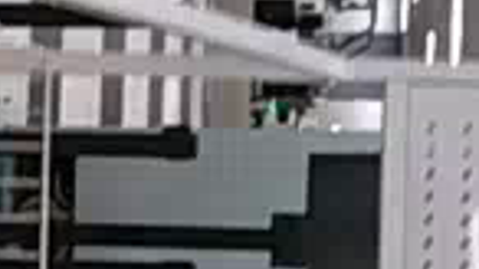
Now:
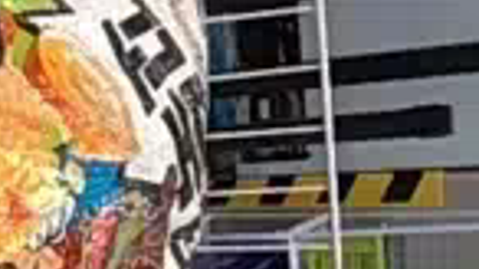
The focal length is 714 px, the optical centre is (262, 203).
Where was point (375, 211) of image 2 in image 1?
out of view
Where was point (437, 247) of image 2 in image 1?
out of view
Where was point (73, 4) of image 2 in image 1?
out of view
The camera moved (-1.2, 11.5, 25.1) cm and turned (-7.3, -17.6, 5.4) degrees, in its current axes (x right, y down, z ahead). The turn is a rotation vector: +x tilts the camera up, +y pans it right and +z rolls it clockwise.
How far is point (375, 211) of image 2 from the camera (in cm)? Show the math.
Same point in image 1: out of view, so can't triangulate
Depth by eye ≈ 195.0 cm
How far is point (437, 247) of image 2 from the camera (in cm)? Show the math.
Same point in image 1: out of view, so can't triangulate
Depth by eye ≈ 201.4 cm
